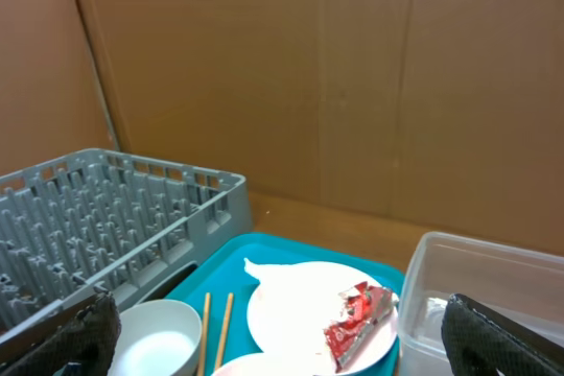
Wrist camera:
the crinkled red wrapper distance from fingertips:
35.7 centimetres
gripper approach distance the white bowl @ (160, 335):
23.2 centimetres
tool-frame up/down offset to the white bowl @ (160, 335):
27.2 centimetres down
